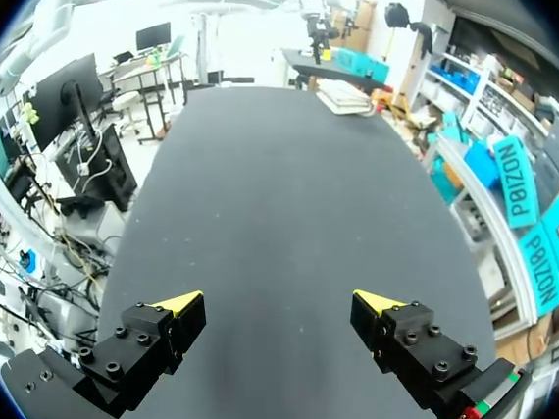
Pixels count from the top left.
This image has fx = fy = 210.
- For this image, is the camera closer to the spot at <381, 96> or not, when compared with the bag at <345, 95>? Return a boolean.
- false
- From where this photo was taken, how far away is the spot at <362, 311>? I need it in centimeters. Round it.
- That's 9cm.
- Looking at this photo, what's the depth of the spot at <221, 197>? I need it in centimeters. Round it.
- Close to 33cm.
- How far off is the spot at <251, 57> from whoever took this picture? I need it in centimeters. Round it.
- Maybe 241cm.
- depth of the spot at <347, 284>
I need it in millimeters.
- Roughly 261mm from the viewpoint.
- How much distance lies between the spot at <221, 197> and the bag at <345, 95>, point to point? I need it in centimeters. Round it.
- About 52cm, straight-line.
